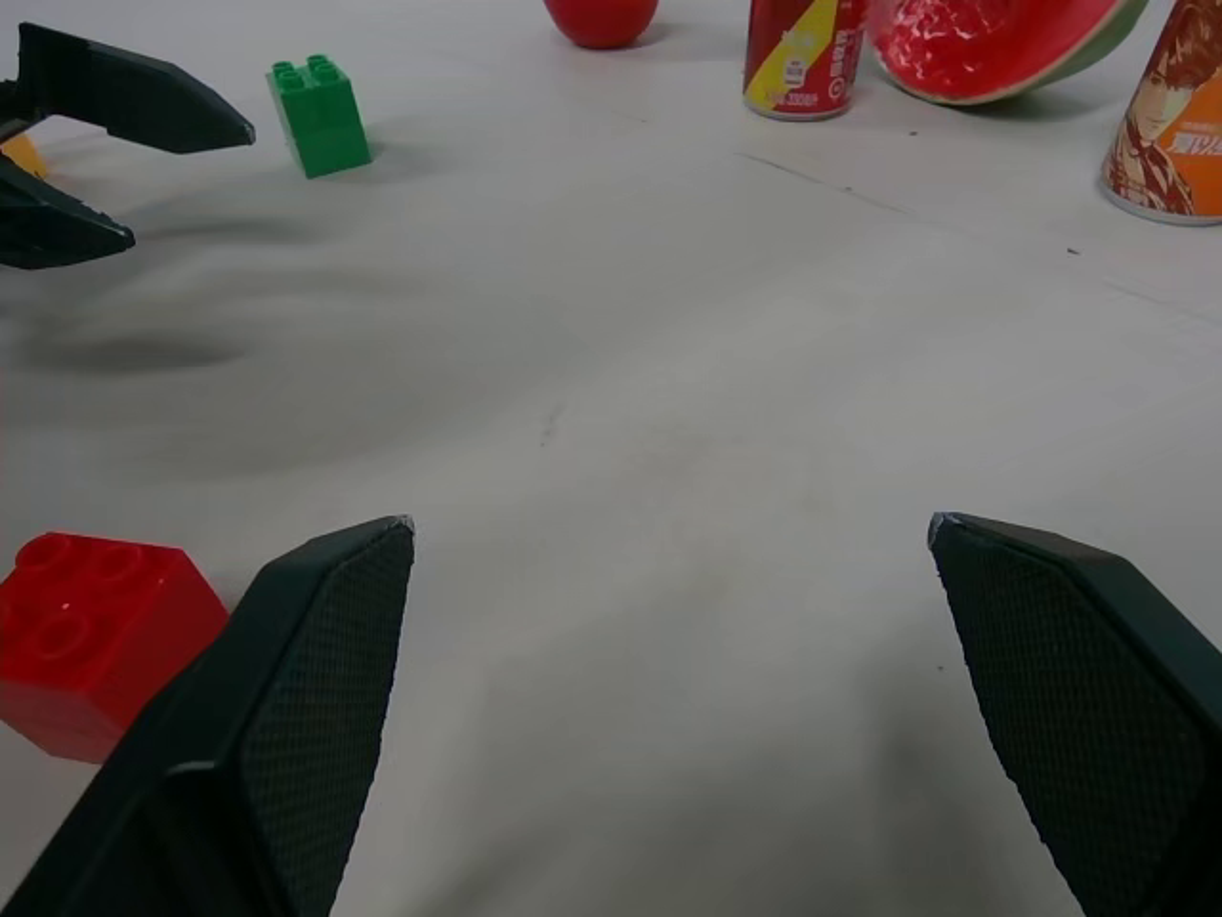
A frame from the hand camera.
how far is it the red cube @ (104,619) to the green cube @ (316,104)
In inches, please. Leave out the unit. 10.3
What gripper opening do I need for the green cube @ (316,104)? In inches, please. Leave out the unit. 1.3
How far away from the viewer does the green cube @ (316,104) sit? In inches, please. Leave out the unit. 12.5
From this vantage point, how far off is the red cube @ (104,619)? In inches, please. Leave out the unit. 5.1
